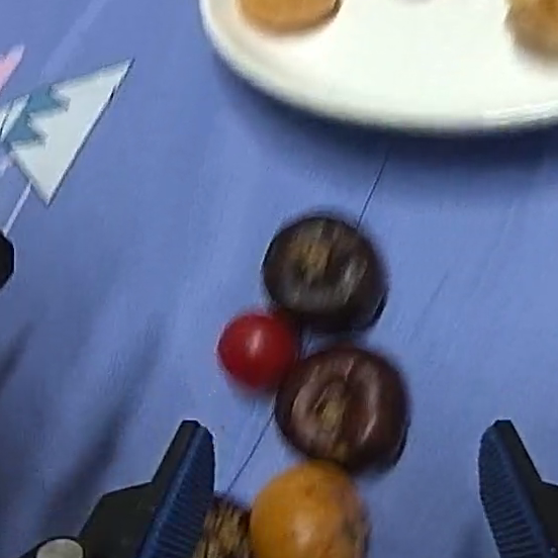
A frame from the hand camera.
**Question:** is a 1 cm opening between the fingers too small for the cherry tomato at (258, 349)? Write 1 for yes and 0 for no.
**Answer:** 1

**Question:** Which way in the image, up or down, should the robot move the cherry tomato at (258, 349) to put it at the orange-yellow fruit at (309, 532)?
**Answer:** Down

